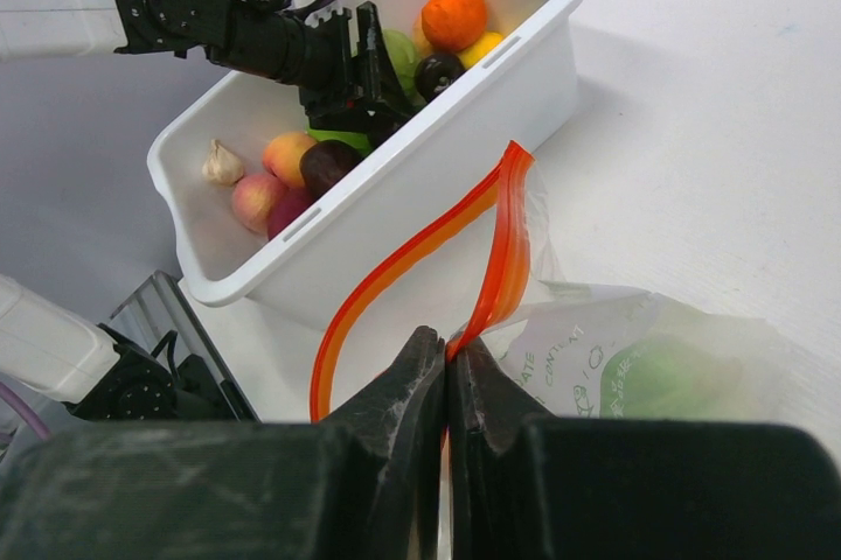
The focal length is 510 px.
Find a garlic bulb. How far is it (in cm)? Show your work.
Position in the image: (224, 163)
Endpoints: (208, 181), (232, 151)
Apparent span = √((232 − 208)² + (181 − 151)²) = 38 px
Real span ≈ 4.4 cm
Distance = focal length × real span ÷ apparent span = 510 × 4.4 ÷ 38 = 59.1 cm
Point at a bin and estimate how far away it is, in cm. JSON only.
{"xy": [479, 117], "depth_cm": 43.0}
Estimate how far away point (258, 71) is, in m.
0.442
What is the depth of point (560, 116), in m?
0.508
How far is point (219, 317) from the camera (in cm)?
60.4
